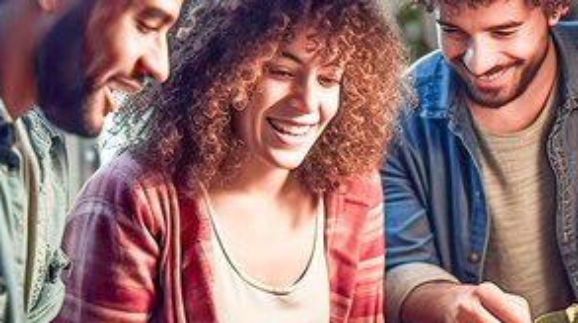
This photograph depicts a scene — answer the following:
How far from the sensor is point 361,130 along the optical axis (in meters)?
1.93

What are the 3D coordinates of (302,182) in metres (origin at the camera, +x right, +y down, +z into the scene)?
(0.02, 0.03, 1.95)

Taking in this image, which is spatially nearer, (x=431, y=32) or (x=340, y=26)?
(x=340, y=26)

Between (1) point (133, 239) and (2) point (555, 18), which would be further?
(2) point (555, 18)

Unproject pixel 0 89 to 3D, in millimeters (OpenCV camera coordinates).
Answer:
(-275, -69, 1215)

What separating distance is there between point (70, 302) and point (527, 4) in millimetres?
872

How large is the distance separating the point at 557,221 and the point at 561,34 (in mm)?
354

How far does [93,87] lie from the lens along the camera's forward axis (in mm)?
1176

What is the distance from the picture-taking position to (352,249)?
1.92 m

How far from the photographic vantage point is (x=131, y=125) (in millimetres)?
1921

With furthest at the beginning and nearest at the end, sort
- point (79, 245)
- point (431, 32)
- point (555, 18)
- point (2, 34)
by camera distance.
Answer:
point (431, 32) > point (555, 18) > point (79, 245) > point (2, 34)

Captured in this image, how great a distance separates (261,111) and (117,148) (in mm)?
272

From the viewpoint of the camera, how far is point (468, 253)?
2.15 metres

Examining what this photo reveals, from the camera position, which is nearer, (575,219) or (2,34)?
(2,34)

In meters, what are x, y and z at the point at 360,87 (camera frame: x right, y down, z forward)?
(0.11, -0.11, 1.90)

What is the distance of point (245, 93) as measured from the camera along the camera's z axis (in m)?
1.81

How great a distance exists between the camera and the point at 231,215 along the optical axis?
188 centimetres

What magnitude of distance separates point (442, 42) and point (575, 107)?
0.29m

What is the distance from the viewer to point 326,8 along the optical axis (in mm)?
1814

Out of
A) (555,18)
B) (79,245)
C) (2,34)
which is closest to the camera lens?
(2,34)

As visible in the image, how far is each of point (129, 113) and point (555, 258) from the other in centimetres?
77

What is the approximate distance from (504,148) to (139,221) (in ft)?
2.34

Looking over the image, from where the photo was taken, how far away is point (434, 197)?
219 cm
